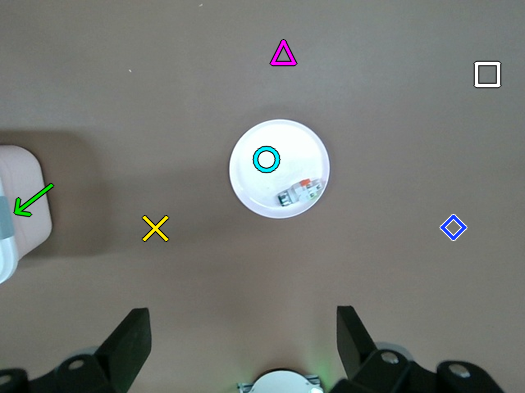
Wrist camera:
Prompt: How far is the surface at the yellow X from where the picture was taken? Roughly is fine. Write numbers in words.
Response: Twenty-five inches.

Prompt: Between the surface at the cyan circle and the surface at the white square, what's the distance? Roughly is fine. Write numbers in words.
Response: Seventeen inches.

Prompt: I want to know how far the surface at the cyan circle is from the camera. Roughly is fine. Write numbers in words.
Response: Twenty-four inches.

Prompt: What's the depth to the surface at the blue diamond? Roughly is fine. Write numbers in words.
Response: Twenty-five inches.

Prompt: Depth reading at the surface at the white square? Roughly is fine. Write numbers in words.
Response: Twenty-two inches.

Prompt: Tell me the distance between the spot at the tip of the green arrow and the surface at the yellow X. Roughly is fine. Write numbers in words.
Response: Nine inches.

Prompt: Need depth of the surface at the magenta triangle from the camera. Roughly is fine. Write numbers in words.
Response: Twenty-two inches.

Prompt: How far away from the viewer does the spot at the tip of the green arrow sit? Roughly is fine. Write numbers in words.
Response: Twenty inches.

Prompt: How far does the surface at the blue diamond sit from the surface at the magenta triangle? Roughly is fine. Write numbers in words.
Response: Nineteen inches.

